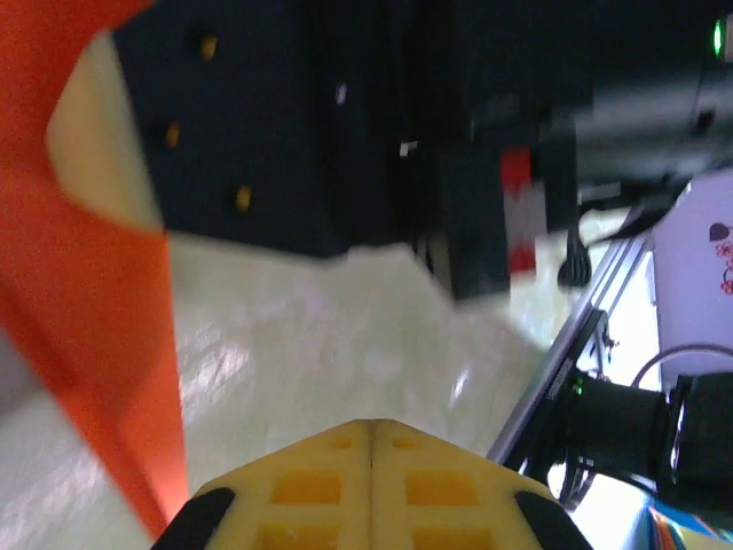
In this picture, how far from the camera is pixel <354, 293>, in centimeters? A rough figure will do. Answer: The distance between the camera and pixel <354, 293> comes out to 18 cm.
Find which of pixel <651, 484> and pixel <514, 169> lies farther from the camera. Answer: Of pixel <651, 484> and pixel <514, 169>, the one sitting further away is pixel <651, 484>.
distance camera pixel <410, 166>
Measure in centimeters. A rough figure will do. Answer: The z-distance from the camera to pixel <410, 166> is 8 cm.
